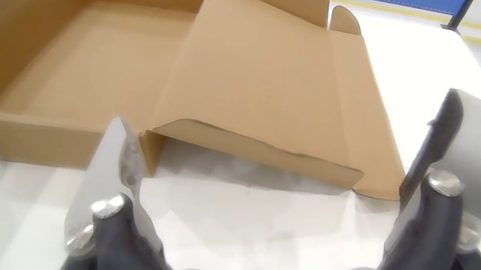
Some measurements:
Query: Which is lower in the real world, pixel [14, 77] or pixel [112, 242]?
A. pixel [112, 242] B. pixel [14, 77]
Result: B
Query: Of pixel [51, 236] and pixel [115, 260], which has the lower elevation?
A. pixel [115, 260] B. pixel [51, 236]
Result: B
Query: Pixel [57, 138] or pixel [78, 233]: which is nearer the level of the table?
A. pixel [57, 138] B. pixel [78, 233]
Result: A
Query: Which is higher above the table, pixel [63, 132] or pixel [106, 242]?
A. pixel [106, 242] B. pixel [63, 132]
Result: A
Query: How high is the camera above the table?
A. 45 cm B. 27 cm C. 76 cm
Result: B
